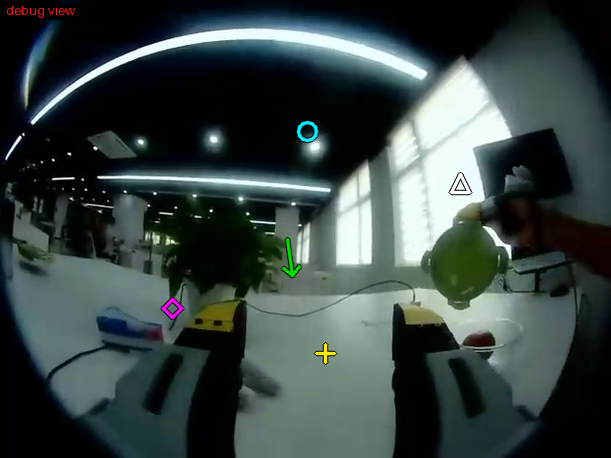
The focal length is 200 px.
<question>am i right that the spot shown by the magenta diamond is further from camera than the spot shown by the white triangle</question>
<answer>no</answer>
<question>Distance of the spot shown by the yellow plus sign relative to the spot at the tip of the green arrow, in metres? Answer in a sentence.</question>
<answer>Going straight from the spot at the tip of the green arrow to the spot shown by the yellow plus sign covers 1.38 m.</answer>
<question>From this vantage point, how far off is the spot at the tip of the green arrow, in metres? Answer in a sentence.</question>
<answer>From where the picture was taken, the spot at the tip of the green arrow is about 1.69 m away.</answer>
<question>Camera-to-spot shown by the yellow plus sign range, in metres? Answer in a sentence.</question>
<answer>The spot shown by the yellow plus sign sits 0.34 m from the camera.</answer>
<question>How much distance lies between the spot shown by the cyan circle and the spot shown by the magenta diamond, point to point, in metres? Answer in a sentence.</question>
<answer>A straight line from the spot shown by the cyan circle to the spot shown by the magenta diamond would be 3.04 m long.</answer>
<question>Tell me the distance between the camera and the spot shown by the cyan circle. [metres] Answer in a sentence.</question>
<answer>Relative to the camera, the spot shown by the cyan circle sits at a depth of 2.98 m.</answer>
